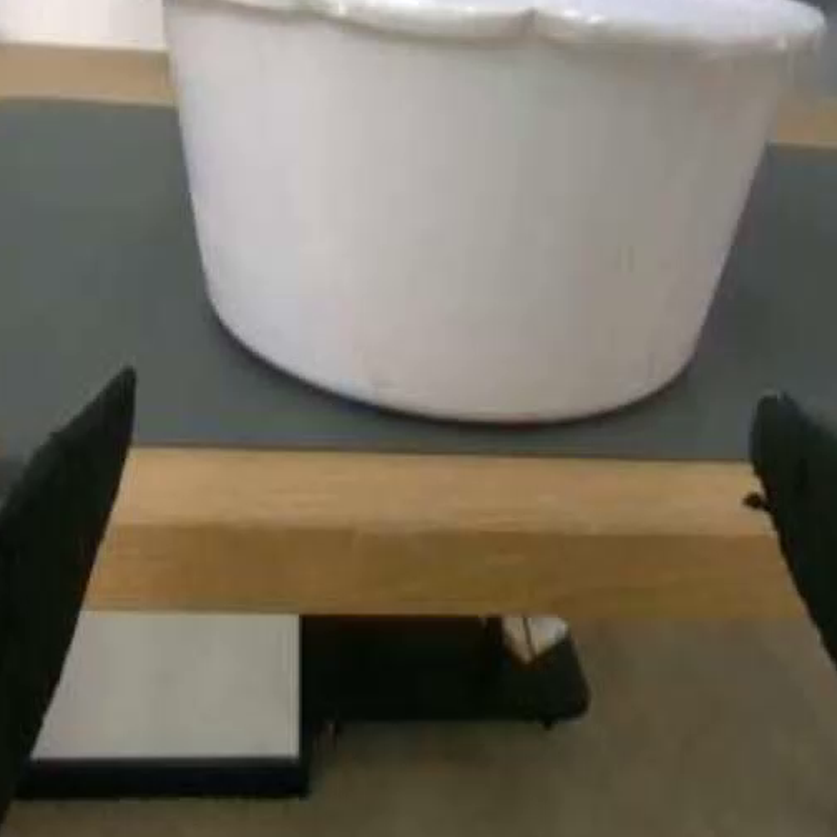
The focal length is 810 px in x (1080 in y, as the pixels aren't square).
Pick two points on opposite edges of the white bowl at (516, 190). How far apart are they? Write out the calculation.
Physical size ≈ 17.2 cm
Edges: (188, 166), (741, 208)
Apparent size = √((741 − 188)² + (208 − 166)²) = 555 px
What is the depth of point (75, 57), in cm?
73.8
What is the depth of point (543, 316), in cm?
22.8
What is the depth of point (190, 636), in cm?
107.9
